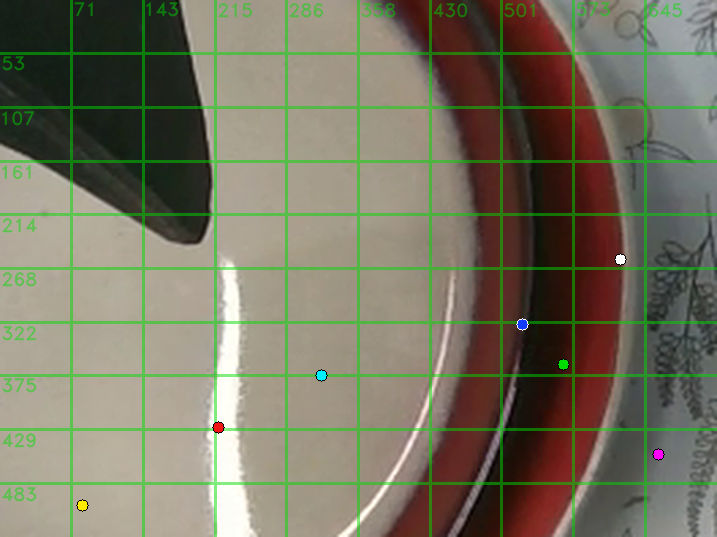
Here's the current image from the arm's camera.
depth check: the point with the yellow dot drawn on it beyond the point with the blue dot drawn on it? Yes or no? Yes.
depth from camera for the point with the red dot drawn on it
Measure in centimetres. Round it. Roughly 23 cm from the viewpoint.
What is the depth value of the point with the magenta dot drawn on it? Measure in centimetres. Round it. It's about 21 cm away.
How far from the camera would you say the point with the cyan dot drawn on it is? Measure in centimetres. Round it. The point with the cyan dot drawn on it sits about 22 cm away.
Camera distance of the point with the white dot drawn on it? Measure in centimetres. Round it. Its depth is about 19 cm.
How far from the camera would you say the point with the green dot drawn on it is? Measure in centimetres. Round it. 20 cm, roughly.
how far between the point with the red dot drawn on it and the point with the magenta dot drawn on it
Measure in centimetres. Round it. It's about 9 cm.
